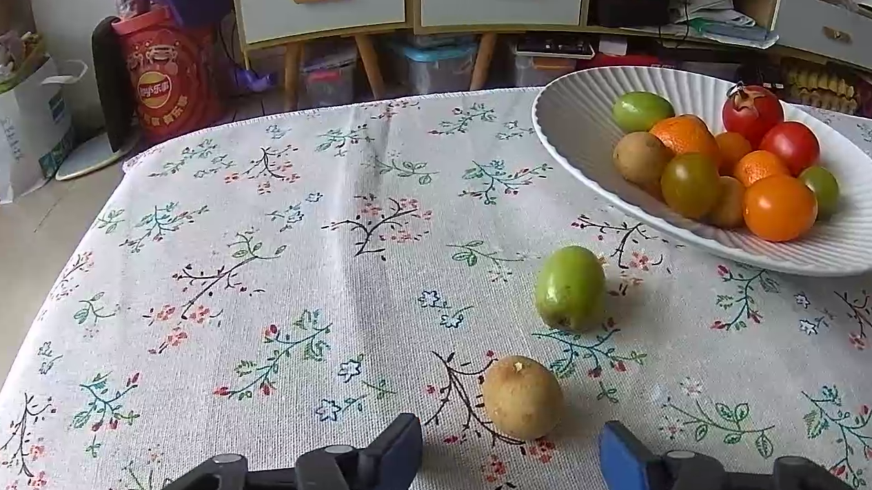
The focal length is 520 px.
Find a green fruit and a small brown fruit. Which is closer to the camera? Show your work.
Green fruit: pixel (571, 287), depth ≈ 18.6 cm
Small brown fruit: pixel (522, 397), depth ≈ 15.2 cm
Depths: 15.2 < 18.6
Answer: small brown fruit
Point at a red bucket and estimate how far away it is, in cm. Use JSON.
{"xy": [171, 74], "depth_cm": 90.7}
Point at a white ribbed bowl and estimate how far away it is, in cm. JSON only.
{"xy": [864, 246], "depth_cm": 19.3}
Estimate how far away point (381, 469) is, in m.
0.104
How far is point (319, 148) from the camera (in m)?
0.294
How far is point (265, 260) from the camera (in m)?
0.220
